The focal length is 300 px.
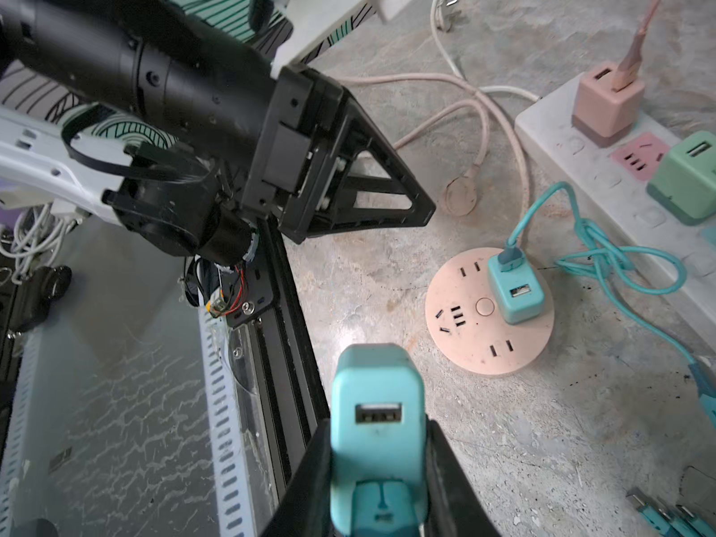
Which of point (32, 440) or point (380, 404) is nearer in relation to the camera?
point (380, 404)

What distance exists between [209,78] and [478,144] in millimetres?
280

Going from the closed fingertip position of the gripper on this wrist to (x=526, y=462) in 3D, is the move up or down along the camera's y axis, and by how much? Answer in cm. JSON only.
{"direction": "down", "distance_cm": 8.8}

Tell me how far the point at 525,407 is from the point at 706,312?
13.2 centimetres

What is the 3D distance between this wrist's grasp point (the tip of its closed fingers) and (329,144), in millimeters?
116

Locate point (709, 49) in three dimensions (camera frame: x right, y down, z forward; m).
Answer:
(0.332, -0.195, 0.259)

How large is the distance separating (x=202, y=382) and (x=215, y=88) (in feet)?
1.083

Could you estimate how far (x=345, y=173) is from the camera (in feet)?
0.518

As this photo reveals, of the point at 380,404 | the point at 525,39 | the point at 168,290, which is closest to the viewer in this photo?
the point at 380,404

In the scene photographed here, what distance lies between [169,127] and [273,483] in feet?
0.963

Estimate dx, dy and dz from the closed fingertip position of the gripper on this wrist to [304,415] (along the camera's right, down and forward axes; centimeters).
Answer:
(-5.8, 9.1, 21.9)

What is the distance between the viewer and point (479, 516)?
5.7cm

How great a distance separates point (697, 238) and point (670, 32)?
0.765 ft

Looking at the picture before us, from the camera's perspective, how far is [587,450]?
209 mm

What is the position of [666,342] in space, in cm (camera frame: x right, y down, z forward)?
(22.8, 5.1, 20.8)

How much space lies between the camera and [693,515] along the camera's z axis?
0.578 feet

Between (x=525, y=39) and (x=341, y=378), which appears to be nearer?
(x=341, y=378)

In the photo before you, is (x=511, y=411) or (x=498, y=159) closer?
(x=511, y=411)

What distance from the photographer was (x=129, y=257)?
52.8 cm

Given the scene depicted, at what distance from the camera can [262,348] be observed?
361 mm

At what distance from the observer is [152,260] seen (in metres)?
0.499

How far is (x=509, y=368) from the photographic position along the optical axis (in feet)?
0.725

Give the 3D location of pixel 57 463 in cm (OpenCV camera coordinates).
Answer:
(-39.4, 24.1, 43.0)

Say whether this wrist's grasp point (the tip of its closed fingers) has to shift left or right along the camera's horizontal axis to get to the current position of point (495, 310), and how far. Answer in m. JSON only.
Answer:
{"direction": "right", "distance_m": 0.107}

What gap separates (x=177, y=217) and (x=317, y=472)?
28.8 cm

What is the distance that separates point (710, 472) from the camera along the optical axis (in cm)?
18.0

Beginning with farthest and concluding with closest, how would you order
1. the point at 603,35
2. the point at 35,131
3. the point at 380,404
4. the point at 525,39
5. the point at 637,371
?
the point at 525,39 > the point at 603,35 > the point at 35,131 > the point at 637,371 > the point at 380,404
